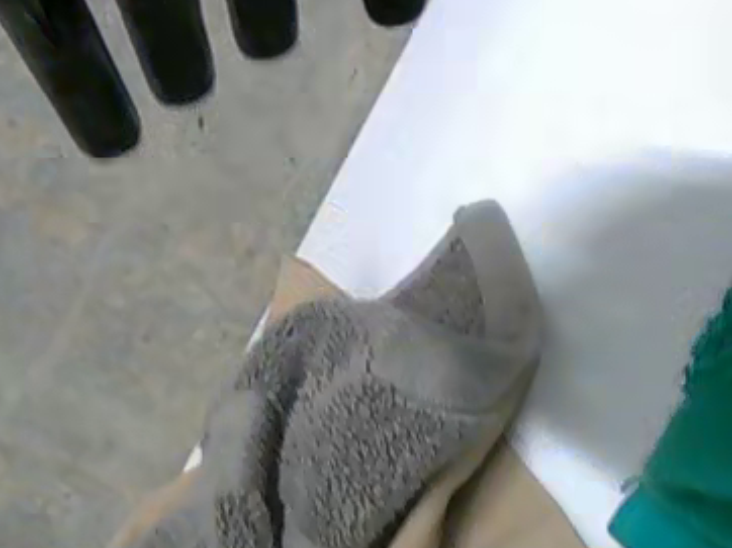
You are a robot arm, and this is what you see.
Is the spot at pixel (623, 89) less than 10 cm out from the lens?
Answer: No
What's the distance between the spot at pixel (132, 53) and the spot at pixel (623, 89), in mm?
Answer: 367 mm
